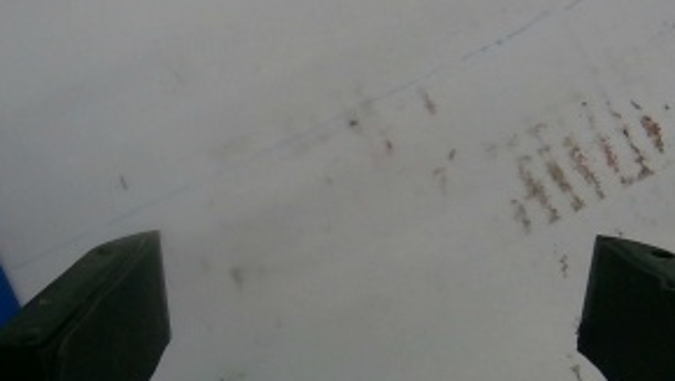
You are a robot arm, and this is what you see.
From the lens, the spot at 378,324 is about 0.201 metres away.
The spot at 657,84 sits 0.218 metres from the camera.
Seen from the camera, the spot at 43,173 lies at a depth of 0.196 metres.
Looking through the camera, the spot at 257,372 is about 0.196 metres away.
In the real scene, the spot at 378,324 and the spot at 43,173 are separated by 0.146 metres, point to point.
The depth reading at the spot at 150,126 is 0.201 metres.
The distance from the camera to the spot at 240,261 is 0.199 metres.
